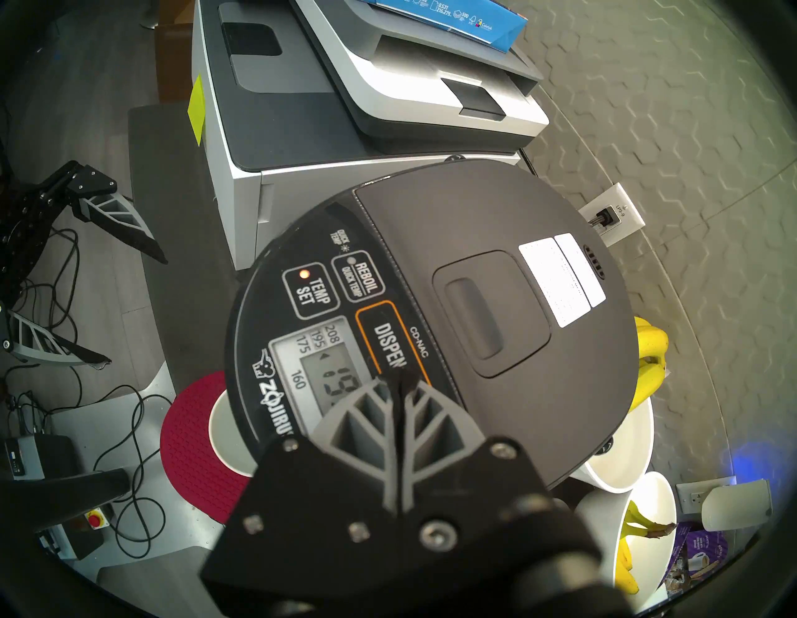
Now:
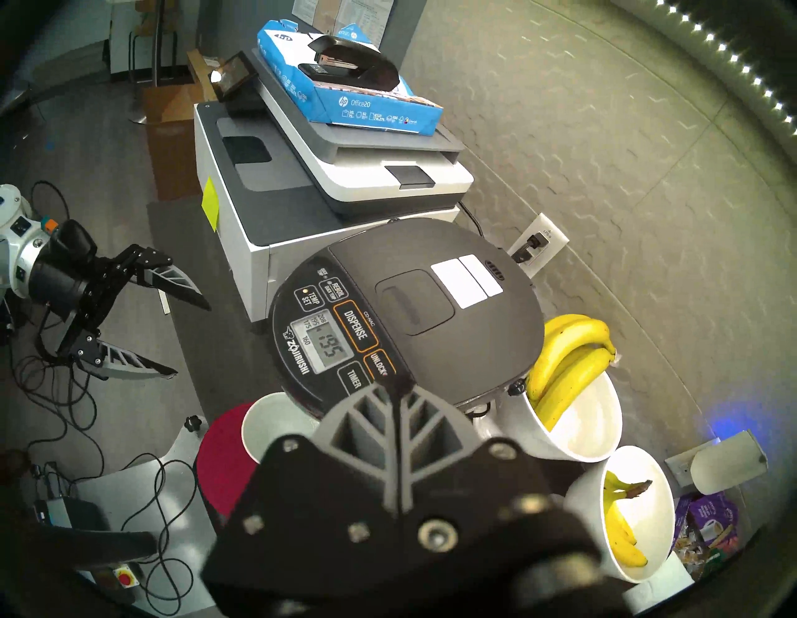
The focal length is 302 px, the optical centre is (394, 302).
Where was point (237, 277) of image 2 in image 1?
[221, 209]
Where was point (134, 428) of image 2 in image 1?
[115, 357]
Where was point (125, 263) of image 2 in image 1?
[52, 190]
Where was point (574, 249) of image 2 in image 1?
[648, 236]
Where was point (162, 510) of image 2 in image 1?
[138, 447]
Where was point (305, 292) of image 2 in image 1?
[305, 277]
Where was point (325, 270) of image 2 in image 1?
[345, 235]
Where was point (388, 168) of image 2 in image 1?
[445, 82]
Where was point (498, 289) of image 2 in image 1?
[601, 295]
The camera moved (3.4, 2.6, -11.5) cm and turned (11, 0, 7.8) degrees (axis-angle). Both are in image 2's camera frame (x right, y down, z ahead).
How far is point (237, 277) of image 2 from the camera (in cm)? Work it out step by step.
Match in image 1: (221, 209)
Lens distortion: too large to triangulate
Depth by eye: about 50.0 cm
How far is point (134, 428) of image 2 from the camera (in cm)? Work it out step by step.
Match in image 1: (115, 357)
Lens distortion: too large to triangulate
Depth by eye: about 99.3 cm
